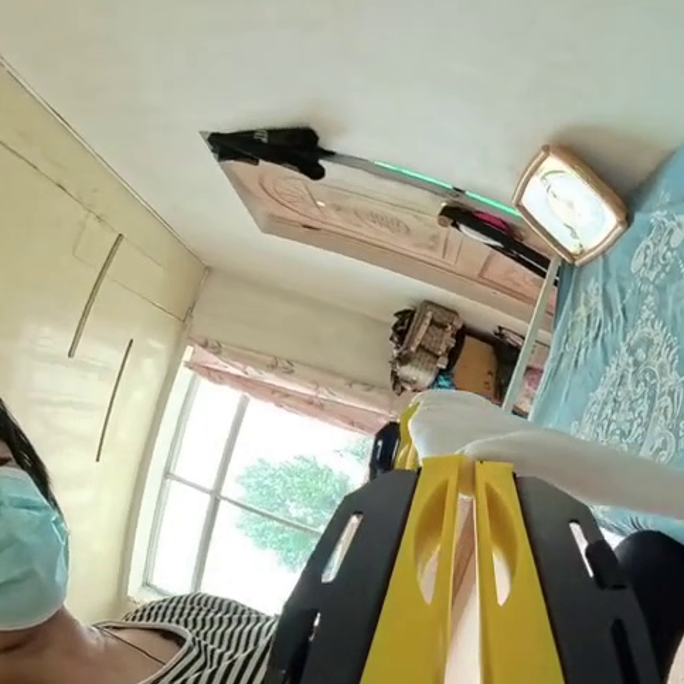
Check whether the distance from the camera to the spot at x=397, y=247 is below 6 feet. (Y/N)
N
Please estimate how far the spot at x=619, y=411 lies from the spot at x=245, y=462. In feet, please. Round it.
Straight line: 12 feet.
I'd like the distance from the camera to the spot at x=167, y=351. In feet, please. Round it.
13 feet, roughly.
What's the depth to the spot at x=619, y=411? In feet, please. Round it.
2 feet from the camera.
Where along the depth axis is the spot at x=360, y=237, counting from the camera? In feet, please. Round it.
The camera is 9 feet from the spot at x=360, y=237.
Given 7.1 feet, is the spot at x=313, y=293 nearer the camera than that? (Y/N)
N
